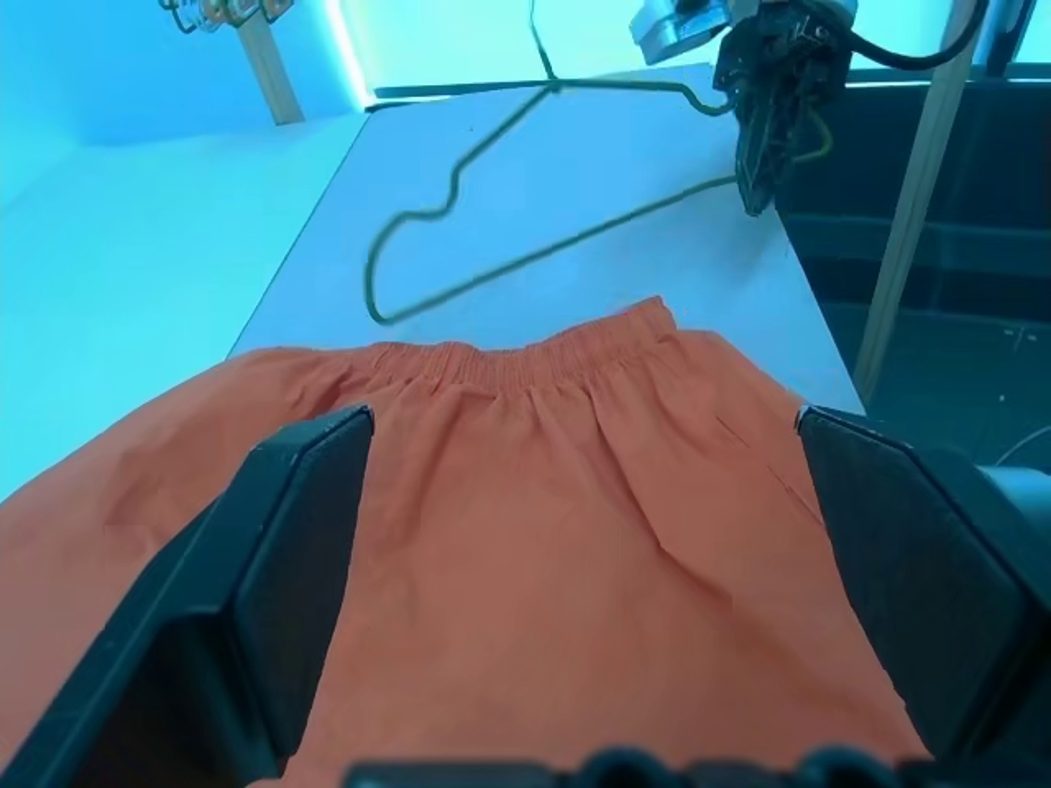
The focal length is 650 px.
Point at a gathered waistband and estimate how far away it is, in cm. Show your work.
Location: (596, 343)
Edge pixels: (393, 376), (675, 328)
Size in the image = √((675 − 393)² + (376 − 328)²) = 286 px
Actual size ≈ 14.9 cm
Distance = focal length × actual size ÷ size in the image = 650 × 14.9 ÷ 286 = 33.9 cm
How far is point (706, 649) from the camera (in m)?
0.238
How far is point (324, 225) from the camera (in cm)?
60.7
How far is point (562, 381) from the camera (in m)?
0.336
